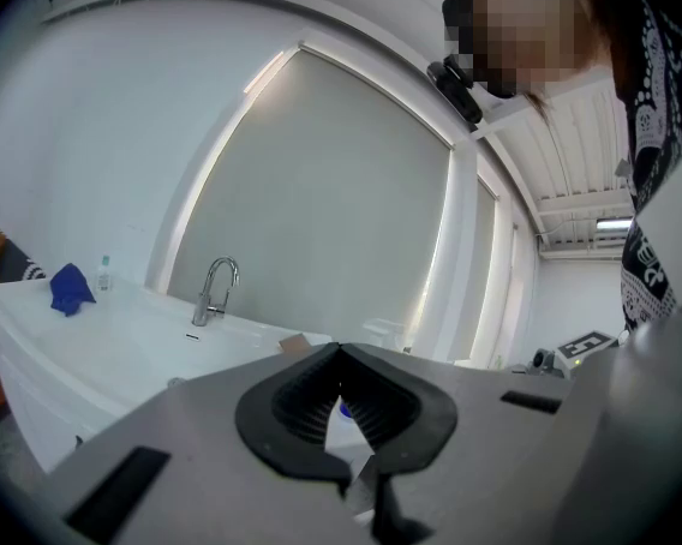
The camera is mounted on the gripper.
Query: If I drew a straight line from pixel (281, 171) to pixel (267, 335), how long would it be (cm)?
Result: 77.8 cm.
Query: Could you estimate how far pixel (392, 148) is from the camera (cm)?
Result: 109.8 cm.
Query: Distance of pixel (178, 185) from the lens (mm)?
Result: 497 mm.
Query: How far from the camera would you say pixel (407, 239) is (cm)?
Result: 121.1 cm.
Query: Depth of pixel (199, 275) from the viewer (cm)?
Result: 70.1 cm.
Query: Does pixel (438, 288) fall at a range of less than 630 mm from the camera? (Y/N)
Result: N.
